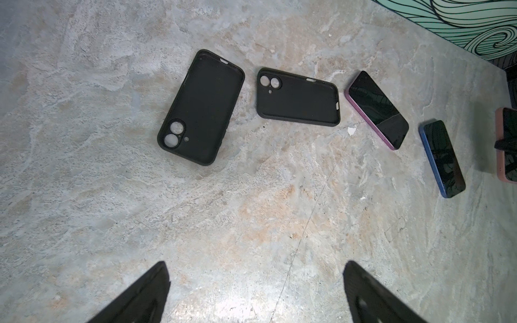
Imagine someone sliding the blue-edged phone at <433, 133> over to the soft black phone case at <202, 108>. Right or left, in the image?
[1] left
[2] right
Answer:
[1]
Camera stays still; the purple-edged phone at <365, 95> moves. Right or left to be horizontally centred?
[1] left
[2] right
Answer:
[1]
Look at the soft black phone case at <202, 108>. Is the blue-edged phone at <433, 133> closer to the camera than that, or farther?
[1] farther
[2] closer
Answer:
[1]
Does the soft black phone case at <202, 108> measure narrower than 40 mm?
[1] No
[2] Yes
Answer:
[1]
